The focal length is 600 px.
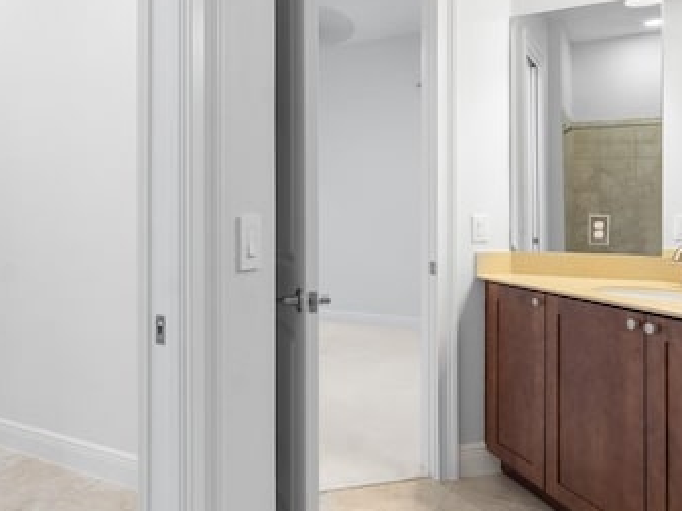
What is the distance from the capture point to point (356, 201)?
263 inches

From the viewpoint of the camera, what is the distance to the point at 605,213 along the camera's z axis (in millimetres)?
2573

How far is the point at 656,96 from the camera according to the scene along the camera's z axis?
247 cm

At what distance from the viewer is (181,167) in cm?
114

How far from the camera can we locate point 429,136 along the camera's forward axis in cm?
258

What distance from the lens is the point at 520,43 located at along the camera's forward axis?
265 cm

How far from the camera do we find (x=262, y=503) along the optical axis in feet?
4.52

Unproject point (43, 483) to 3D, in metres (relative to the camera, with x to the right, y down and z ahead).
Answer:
(-1.28, 0.98, 2.55)

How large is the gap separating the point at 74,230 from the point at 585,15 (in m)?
2.44

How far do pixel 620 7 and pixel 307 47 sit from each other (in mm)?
1690

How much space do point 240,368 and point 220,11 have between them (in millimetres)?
743

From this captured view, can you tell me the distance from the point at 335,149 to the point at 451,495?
4.81m

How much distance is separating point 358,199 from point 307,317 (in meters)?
5.23

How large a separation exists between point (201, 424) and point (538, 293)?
60.1 inches

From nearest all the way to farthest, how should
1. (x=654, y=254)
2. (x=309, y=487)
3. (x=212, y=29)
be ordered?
(x=212, y=29) < (x=309, y=487) < (x=654, y=254)

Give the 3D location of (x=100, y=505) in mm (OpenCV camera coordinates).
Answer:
(-960, 995, 2369)

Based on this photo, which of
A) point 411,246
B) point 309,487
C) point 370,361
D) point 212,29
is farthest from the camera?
point 411,246

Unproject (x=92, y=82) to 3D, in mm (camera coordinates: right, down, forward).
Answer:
(-1104, -770, 2597)

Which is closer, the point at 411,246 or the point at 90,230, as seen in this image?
the point at 90,230

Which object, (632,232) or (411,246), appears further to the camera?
(411,246)

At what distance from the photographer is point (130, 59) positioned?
2.47m

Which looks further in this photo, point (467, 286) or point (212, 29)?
point (467, 286)

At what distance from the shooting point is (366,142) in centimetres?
658
